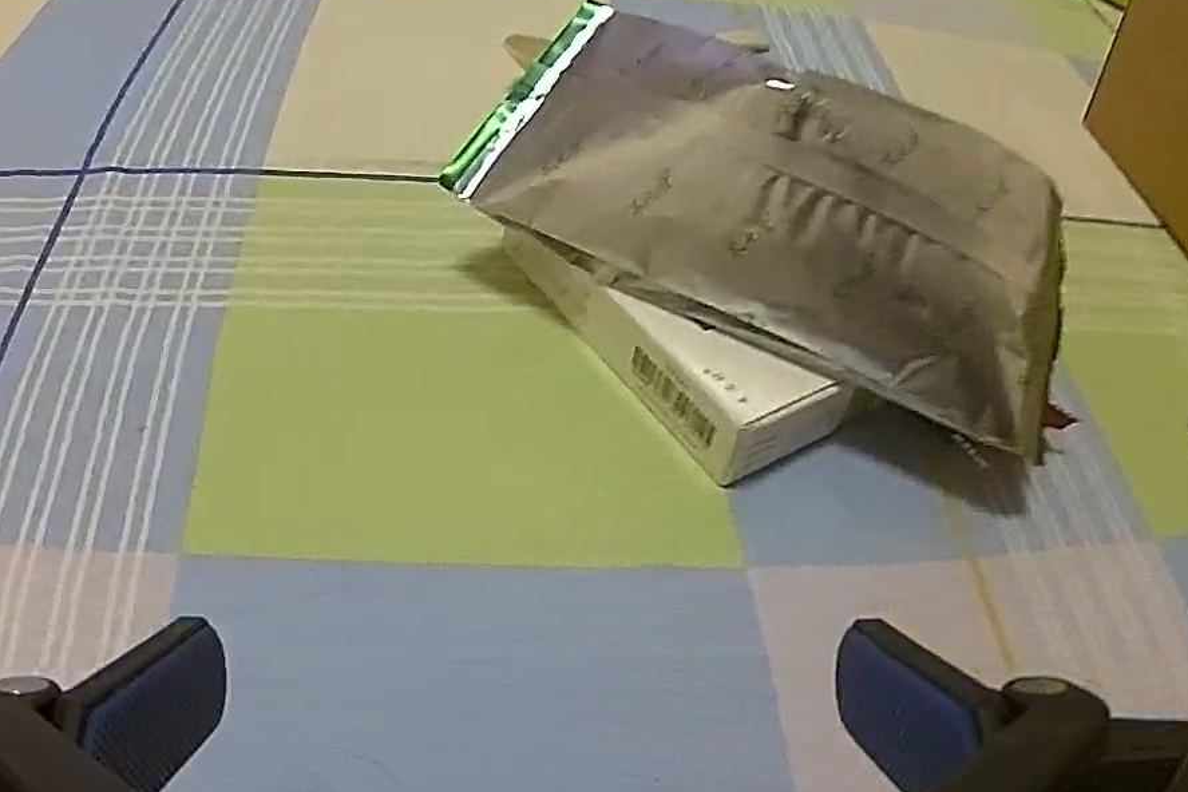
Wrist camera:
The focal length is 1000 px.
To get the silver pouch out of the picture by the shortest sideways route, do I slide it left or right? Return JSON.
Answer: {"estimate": "right"}
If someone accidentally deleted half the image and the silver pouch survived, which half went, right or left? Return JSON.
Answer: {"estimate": "left"}
